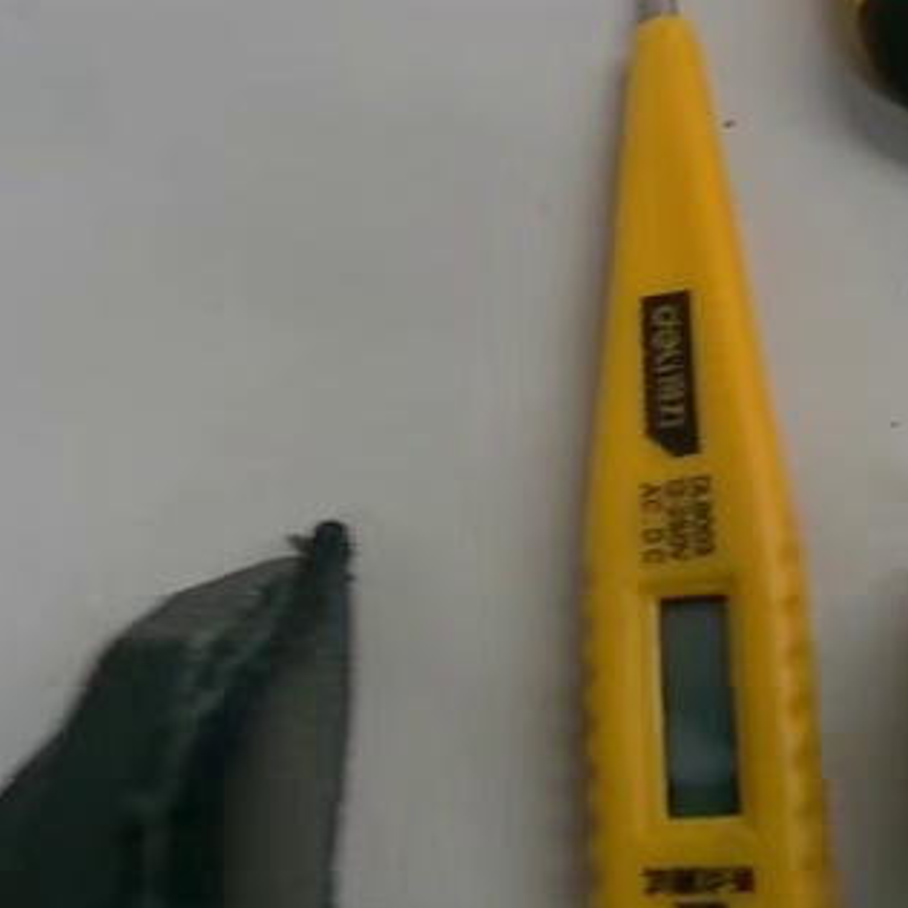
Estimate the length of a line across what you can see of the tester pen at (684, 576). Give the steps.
True span ~ 1.8 cm
Edges: (586, 580), (801, 573)
Span in pixels = sqrt((801 - 586)**2 + (580 - 573)**2) = 215 px
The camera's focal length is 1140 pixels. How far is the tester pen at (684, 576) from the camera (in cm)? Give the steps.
Depth = focal length * true span / span in pixels = 1140 * 1.8 / 215 = 9.5 cm
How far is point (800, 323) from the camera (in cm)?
10.9
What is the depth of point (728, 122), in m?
0.114
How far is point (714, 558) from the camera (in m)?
0.094
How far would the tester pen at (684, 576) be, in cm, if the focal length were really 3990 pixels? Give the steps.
Depth = focal length * true span / span in pixels = 3990 * 1.8 / 215 = 33.4 cm
